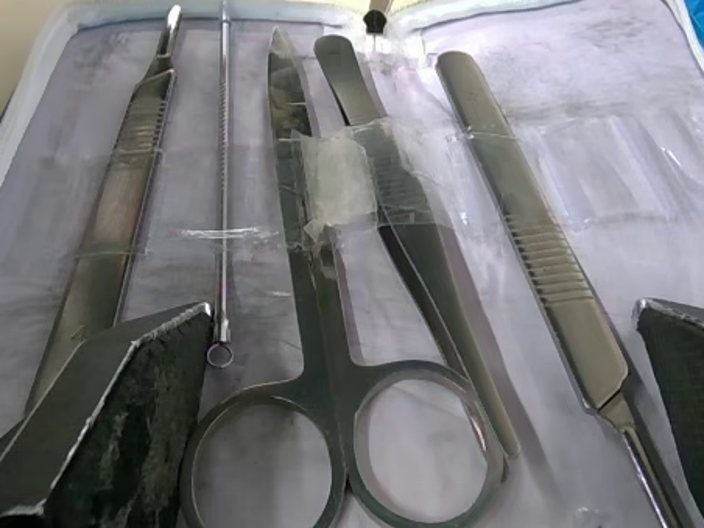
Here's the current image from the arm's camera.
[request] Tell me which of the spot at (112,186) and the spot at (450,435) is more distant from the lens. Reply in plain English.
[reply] Checking the spot at (112,186) against the spot at (450,435), the farther from the camera turns out to be the spot at (112,186).
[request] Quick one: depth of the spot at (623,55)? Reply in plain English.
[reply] Relative to the camera, the spot at (623,55) sits at a depth of 0.148 m.
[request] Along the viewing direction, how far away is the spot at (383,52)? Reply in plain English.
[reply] The photo places the spot at (383,52) at a depth of 0.154 m.
